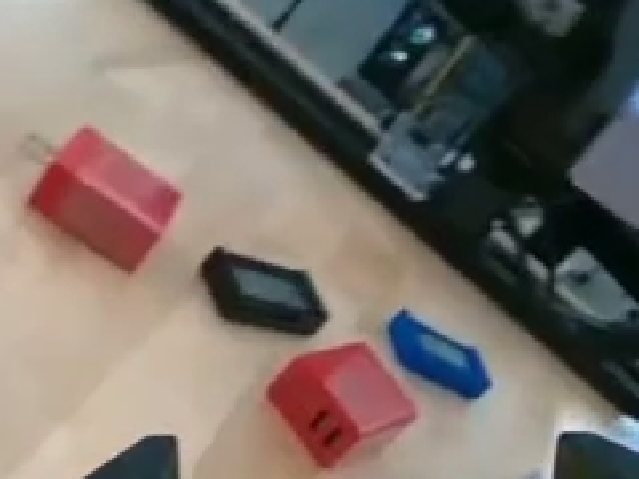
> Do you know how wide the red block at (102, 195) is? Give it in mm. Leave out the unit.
54
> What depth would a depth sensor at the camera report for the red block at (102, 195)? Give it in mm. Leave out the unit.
364
